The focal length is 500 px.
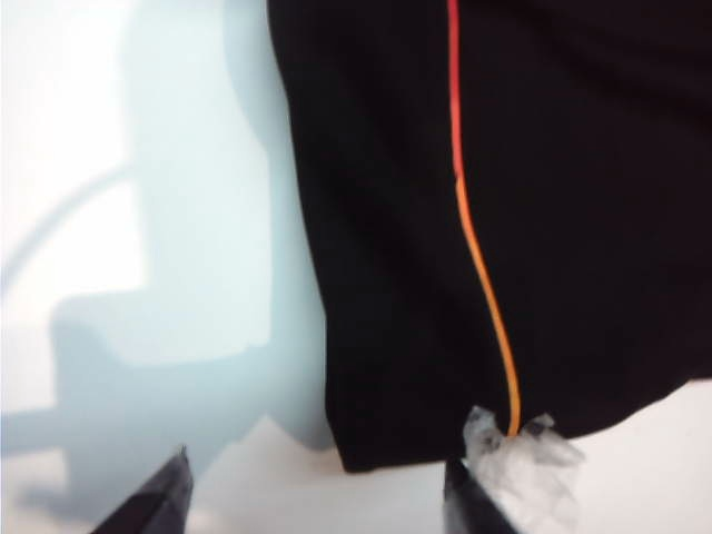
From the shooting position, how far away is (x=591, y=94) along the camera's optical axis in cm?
15.4

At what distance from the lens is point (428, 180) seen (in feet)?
0.461

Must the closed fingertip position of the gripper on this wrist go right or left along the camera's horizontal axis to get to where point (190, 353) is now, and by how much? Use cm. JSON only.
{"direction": "left", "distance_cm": 3.9}

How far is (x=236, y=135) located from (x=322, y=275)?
0.144 ft

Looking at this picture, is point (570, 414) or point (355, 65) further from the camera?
point (570, 414)

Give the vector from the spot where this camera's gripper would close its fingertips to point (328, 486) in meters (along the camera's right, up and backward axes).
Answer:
(-0.002, -0.030, -0.063)

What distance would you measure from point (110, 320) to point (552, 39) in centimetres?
14.7

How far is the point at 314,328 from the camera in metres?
0.149

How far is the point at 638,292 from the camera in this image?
6.48 inches

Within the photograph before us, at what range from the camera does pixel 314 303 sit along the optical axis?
147 millimetres

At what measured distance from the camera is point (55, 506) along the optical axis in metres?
0.138

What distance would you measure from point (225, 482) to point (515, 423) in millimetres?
90

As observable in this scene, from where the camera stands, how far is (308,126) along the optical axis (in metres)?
0.133

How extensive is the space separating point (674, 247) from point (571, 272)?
0.038 metres

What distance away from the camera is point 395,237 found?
5.49 inches

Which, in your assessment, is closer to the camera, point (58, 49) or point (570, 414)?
point (58, 49)

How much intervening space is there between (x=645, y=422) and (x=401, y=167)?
0.135 m

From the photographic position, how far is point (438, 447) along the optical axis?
0.505 feet

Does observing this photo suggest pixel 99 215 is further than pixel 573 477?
No

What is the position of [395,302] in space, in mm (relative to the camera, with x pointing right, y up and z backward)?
(9, -10, -145)

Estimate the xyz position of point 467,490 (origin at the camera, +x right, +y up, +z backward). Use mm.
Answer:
(17, -37, -84)

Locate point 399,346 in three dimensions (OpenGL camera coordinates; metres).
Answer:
(0.010, -0.023, -0.146)

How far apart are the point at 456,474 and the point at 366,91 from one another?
9.5 centimetres

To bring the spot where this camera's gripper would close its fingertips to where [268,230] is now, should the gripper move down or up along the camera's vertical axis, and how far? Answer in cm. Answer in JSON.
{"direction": "up", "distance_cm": 4.8}

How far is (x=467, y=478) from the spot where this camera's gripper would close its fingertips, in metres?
0.028
